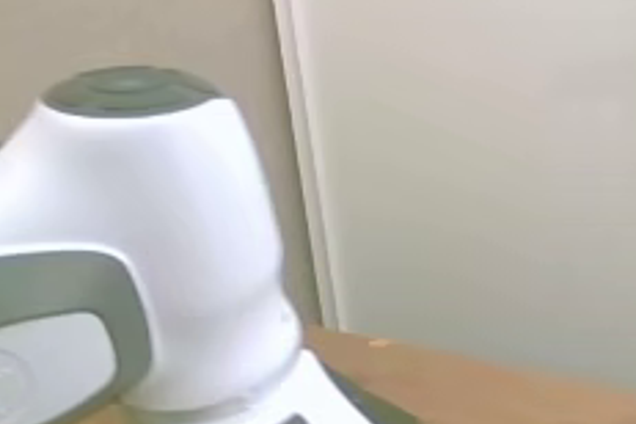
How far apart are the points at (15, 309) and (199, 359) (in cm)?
8.9
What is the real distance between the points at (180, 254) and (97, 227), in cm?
3.5
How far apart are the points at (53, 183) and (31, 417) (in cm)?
8.9
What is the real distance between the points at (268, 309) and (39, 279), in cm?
10.7
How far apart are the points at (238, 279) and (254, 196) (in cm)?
3.5
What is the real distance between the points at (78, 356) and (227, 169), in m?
0.093
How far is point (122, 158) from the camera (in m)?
0.415
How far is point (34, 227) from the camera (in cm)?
41.0
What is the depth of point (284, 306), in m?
0.487
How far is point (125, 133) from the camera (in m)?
0.414
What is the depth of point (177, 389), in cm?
45.7
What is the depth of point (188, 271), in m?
0.435
